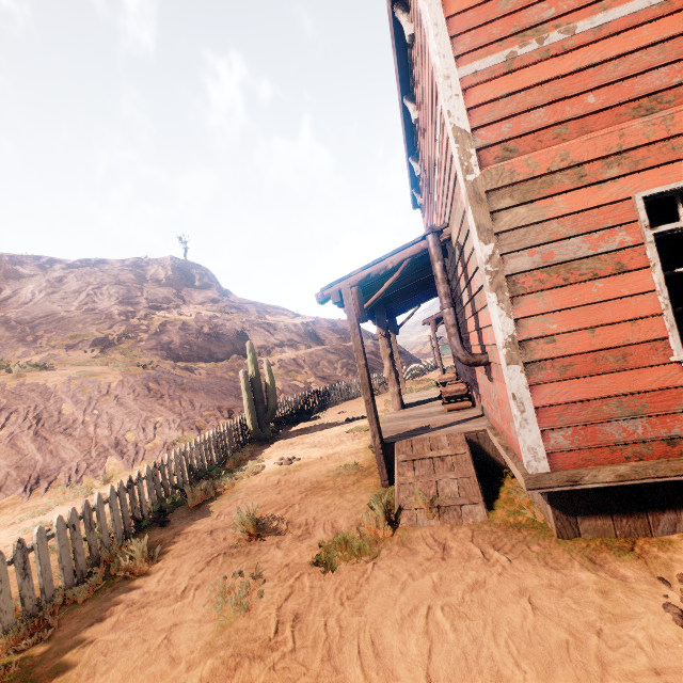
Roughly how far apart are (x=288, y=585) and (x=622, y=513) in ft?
10.6

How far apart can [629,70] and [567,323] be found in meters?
2.33

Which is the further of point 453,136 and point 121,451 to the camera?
point 121,451

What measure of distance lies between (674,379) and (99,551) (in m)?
7.40

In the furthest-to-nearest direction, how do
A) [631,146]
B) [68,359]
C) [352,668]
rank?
1. [68,359]
2. [631,146]
3. [352,668]

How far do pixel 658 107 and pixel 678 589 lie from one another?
13.2 feet

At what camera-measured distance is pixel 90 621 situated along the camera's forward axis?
11.3 ft

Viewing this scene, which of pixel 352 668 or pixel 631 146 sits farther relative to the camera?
pixel 631 146

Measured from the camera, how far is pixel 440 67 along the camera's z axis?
3.46 metres

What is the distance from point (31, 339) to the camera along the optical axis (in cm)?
2294

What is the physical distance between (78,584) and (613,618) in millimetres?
5680

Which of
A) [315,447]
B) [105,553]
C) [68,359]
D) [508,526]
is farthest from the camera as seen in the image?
[68,359]

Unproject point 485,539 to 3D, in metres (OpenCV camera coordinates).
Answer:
(1.47, 2.03, 3.51)

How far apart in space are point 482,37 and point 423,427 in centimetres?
530

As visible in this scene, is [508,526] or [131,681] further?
[508,526]

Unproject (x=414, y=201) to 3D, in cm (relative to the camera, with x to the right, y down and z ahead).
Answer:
(236, -453, 1102)

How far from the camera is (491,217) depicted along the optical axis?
11.0ft

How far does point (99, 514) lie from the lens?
4883 millimetres

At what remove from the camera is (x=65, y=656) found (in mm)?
3029

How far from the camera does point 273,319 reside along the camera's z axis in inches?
1390

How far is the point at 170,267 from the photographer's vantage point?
4500 cm

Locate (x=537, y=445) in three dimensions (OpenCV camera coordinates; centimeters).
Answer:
(184, 98, 320)

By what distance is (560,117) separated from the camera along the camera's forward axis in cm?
321
